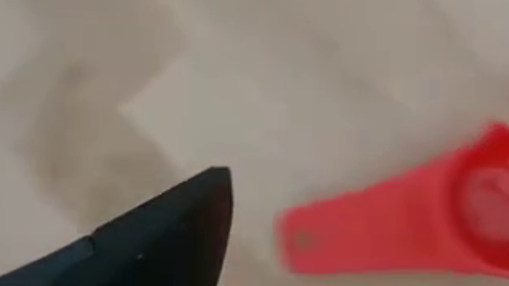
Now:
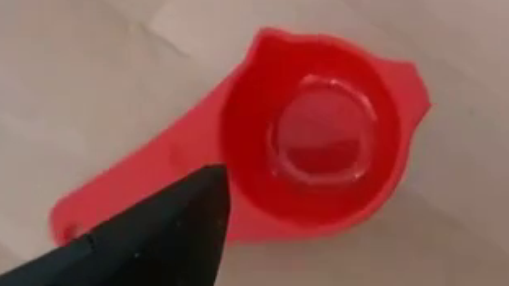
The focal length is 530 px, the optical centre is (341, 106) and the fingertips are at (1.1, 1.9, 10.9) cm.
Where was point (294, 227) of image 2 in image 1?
[489, 268]
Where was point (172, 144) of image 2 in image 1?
[405, 190]
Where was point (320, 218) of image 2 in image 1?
[505, 265]
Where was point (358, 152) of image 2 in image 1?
out of view
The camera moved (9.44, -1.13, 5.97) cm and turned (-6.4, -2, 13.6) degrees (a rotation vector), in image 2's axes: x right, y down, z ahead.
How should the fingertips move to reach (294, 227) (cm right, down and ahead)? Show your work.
In image 1: (489, 268)
Lens distortion: small
Corrected for the turn = (489, 268) rotated by (6.4, 2, -13.6) degrees = (532, 167)
Disparity in x = 532 − 294 = 238 px
Pixels from centre = 532 − 341 = 191 px
Depth = (focal length × move right − pixels from centre × move ahead) / disparity = (530 × 9.44 − 191 × 5.97) / 238 = (5003.2 − 1140.27) / 238 = 3862.93 / 238 = 16.2 cm
Right of the camera = (x − centre x) × depth / focal length = (294 − 341) × 16.2 / 530 = -1.4 cm
Down from the camera = (y − centre y) × depth / focal length = (227 − 106) × 16.2 / 530 = 3.7 cm
Offset = (right, down, depth) − fingertips = (-1.4, 3.7, 16.2) − (1.1, 1.9, 10.9) = (-2.5, 1.8, 5.3) cm
Would the fingertips close on that exact spot? no
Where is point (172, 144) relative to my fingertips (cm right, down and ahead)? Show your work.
In image 1: (405, 190)
Lens distortion: small
Corrected for the turn = (405, 190) rotated by (6.4, 2, -13.6) degrees = (434, 112)
Disparity in x = 434 − 172 = 262 px
Pixels from centre = 434 − 341 = 93 px
Depth = (focal length × move right − pixels from centre × move ahead) / disparity = (530 × 9.44 − 93 × 5.97) / 262 = (5003.2 − 555.21) / 262 = 4447.99 / 262 = 17.0 cm
Right of the camera = (x − centre x) × depth / focal length = (172 − 341) × 17.0 / 530 = -5.4 cm
Down from the camera = (y − centre y) × depth / focal length = (144 − 106) × 17.0 / 530 = 1.2 cm
Offset = (right, down, depth) − fingertips = (-5.4, 1.2, 17.0) − (1.1, 1.9, 10.9) = (-6.5, -0.7, 6.1) cm
Would the fingertips close on that exact spot? no
